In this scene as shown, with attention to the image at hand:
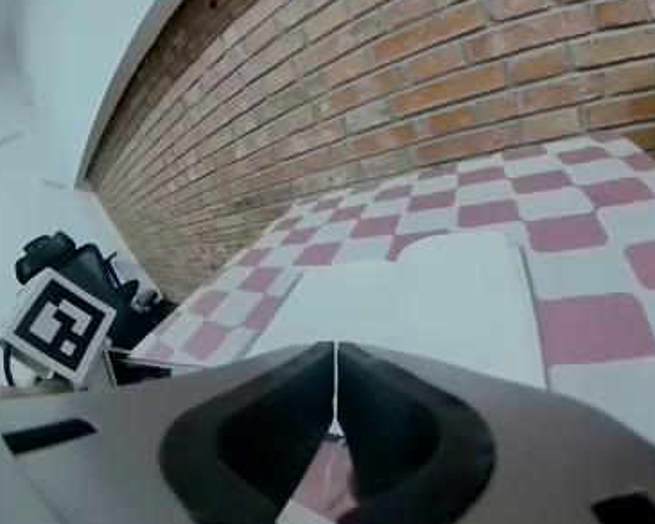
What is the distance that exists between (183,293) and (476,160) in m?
2.172

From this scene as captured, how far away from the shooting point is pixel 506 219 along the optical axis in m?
0.306

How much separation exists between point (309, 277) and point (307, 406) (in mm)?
313

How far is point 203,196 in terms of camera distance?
1.051 m

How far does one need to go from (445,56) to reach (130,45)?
90.1 cm

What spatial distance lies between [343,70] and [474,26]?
0.930 ft

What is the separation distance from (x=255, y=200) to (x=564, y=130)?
87.9cm

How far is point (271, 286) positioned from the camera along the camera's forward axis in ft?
1.432

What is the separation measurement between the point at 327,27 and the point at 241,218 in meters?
0.733

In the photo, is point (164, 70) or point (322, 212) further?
point (164, 70)

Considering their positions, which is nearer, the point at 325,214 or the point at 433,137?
the point at 433,137

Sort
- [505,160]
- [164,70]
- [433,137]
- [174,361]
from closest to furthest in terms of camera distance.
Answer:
[174,361] → [505,160] → [433,137] → [164,70]

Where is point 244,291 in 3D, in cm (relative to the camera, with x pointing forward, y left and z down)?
(45.9, 14.0, 5.3)

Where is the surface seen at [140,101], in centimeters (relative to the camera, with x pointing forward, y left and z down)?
(88.3, 80.2, -63.9)

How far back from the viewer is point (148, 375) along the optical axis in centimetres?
20.2

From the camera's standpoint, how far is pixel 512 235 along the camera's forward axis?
0.917 feet

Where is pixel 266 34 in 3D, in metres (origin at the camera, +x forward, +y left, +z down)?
(0.505, 0.155, -0.540)

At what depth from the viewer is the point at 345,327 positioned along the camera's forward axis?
0.290 meters

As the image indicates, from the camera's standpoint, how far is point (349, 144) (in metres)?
0.604

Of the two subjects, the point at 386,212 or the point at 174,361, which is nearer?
the point at 174,361

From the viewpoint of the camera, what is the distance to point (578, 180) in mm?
283

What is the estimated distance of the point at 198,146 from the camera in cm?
87.7

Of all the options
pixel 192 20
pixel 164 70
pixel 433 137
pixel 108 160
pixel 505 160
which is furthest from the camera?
pixel 108 160
